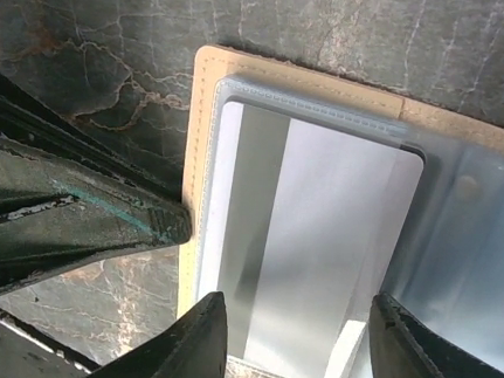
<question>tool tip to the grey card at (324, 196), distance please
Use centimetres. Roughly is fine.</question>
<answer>3 centimetres</answer>
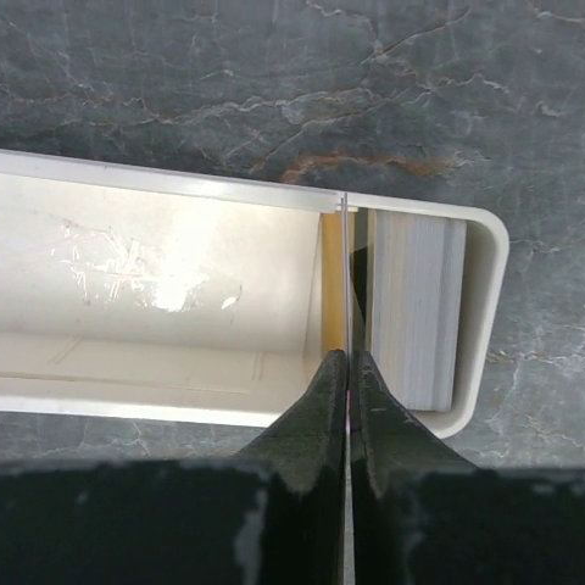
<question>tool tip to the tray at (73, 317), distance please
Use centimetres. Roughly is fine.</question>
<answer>16 centimetres</answer>
